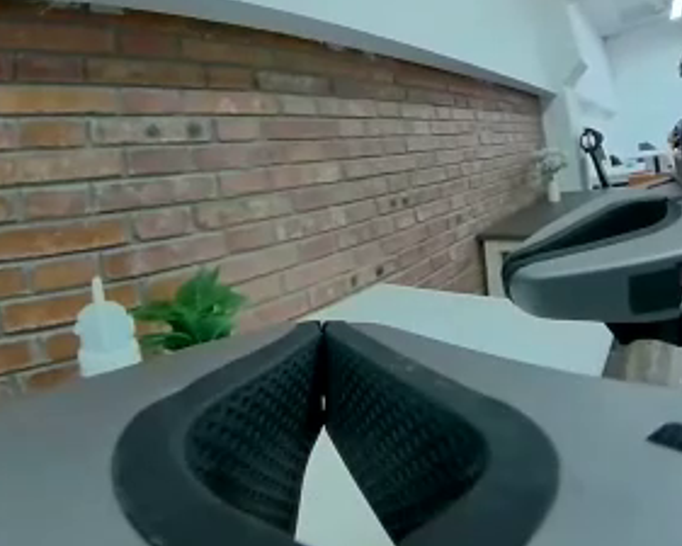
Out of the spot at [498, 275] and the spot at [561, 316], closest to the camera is the spot at [561, 316].
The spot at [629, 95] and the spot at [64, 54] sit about 6.86 m from each other.
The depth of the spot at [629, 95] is 4.48 m.
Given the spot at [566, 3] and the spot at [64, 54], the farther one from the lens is the spot at [566, 3].
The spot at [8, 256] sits 0.48 m from the camera.
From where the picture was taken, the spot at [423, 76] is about 1.25 m away.
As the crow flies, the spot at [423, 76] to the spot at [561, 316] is 1.35 m.
